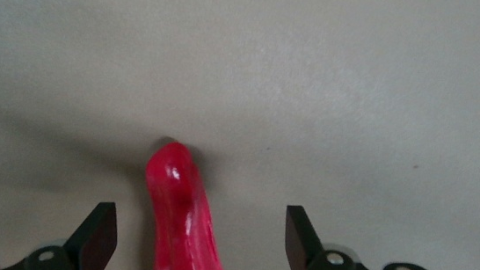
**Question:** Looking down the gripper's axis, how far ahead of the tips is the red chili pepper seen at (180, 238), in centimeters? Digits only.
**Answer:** 0.9

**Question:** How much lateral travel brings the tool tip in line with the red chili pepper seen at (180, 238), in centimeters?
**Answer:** left: 1.1

